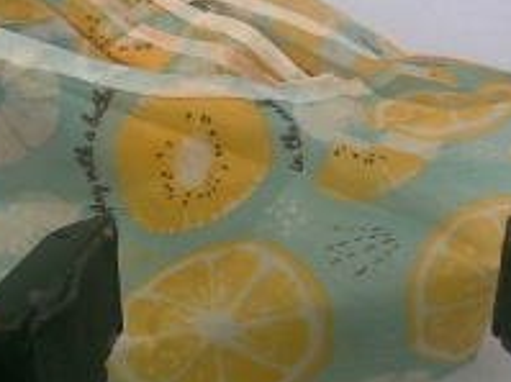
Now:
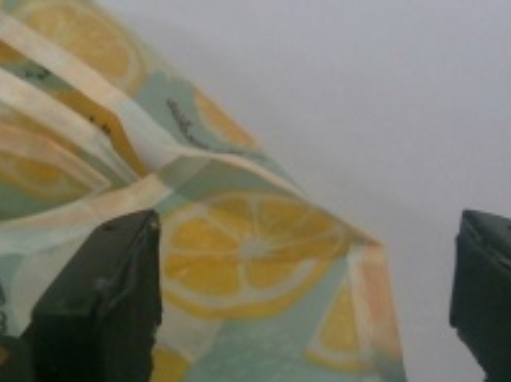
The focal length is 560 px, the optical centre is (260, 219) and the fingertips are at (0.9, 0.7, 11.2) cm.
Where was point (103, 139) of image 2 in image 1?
[302, 74]
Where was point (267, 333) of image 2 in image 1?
[478, 145]
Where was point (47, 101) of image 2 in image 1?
[266, 43]
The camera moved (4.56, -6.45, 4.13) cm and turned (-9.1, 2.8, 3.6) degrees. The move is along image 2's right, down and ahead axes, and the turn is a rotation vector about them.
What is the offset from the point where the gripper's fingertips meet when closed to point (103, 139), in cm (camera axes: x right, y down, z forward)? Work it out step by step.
Match in image 1: (302, 74)
Lens distortion: small
Without the rotation = (302, 74) rotated by (9.1, -2.8, -3.6) degrees = (264, -27)
Shift in y = -27 - 139 = -166 px
Pixels from centre = -27 - 219 = -246 px
Depth = (focal length * move down - pixels from centre * move ahead) / shift = (560 * (-6.45) - (-246) * 4.13) / (-166) = (-3612 - (-1015.98)) / (-166) = -2596.02 / (-166) = 15.6 cm
Right of the camera = (x - centre x) * depth / focal length = (103 - 260) * 15.6 / 560 = -4.4 cm
Down from the camera = (y - centre y) * depth / focal length = (139 - 219) * 15.6 / 560 = -2.2 cm
From the fingertips = (right, down, depth) - fingertips = (-4.4, -2.2, 15.6) - (0.9, 0.7, 11.2) = (-5.3, -2.9, 4.4) cm
If I closed now, would that point be between the fingertips? no
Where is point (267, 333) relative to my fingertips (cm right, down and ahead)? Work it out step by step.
Match in image 1: (478, 145)
Lens distortion: small
Without the rotation = (478, 145) rotated by (9.1, -2.8, -3.6) degrees = (446, 41)
Shift in y = 41 - 333 = -292 px
Pixels from centre = 41 - 219 = -178 px
Depth = (focal length * move down - pixels from centre * move ahead) / shift = (560 * (-6.45) - (-178) * 4.13) / (-292) = (-3612 - (-735.14)) / (-292) = -2876.86 / (-292) = 9.9 cm
Right of the camera = (x - centre x) * depth / focal length = (267 - 260) * 9.9 / 560 = 0.1 cm
Down from the camera = (y - centre y) * depth / focal length = (333 - 219) * 9.9 / 560 = 2.0 cm
From the fingertips = (right, down, depth) - fingertips = (0.1, 2.0, 9.9) - (0.9, 0.7, 11.2) = (-0.8, 1.3, -1.3) cm
If I closed now, would that point be between the fingertips? yes
